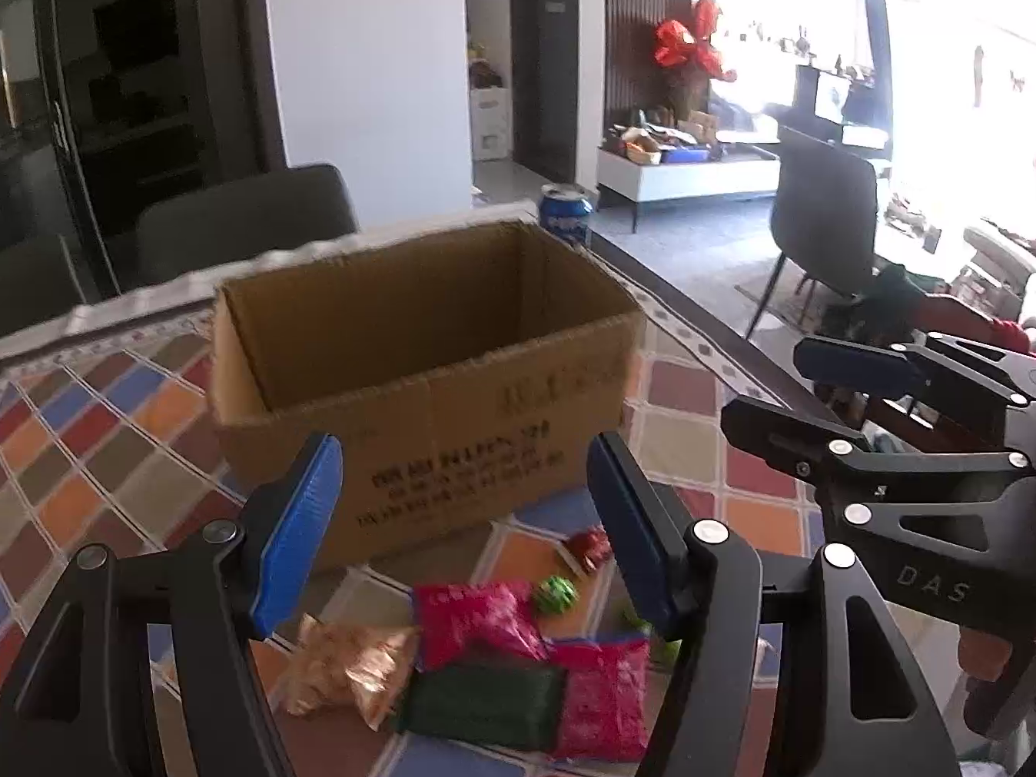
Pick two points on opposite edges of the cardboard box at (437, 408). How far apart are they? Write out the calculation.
Actual span: about 19.5 cm
Edges: (400, 243), (464, 526)
Span in the image = sqrt((464 - 400)^2 + (526 - 243)^2) = 290 px
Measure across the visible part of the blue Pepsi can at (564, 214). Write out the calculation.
Actual span: about 5.8 cm
Edges: (539, 211), (589, 217)
Span in the image = sqrt((589 - 539)^2 + (217 - 211)^2) = 50 px
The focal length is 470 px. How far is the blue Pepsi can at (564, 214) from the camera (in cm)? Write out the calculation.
Distance = focal length * actual span / span in the image = 470 * 5.8 / 50 = 54.5 cm
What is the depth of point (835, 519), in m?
0.074
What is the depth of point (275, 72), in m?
1.130
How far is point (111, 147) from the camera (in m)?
2.395
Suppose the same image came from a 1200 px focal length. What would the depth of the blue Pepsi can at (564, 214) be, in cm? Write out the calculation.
Distance = focal length * actual span / span in the image = 1200 * 5.8 / 50 = 139.2 cm
